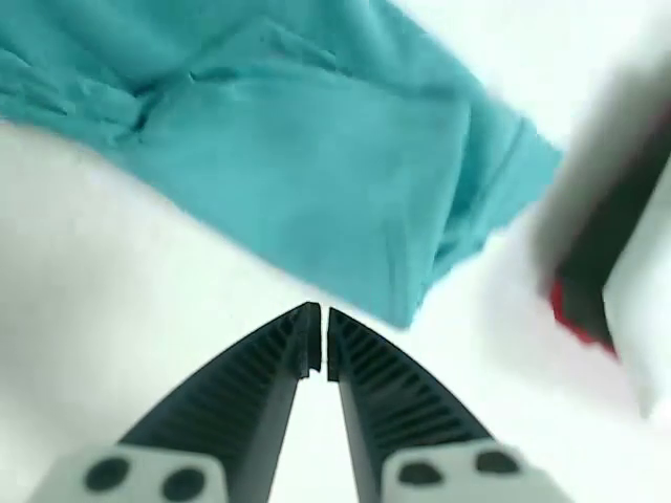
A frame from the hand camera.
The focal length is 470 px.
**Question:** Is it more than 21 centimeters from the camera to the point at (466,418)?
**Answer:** No

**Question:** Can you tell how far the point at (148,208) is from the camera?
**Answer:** About 21.4 centimeters

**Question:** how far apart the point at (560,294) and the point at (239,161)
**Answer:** About 16.4 centimeters

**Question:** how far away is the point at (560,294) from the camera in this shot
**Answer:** About 22.9 centimeters

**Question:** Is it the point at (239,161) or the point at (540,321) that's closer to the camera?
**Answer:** The point at (239,161)

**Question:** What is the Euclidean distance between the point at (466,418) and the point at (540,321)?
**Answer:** About 17.2 centimeters

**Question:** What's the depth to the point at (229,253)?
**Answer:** About 22.1 centimeters

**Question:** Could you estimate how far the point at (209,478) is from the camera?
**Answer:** About 7.1 centimeters

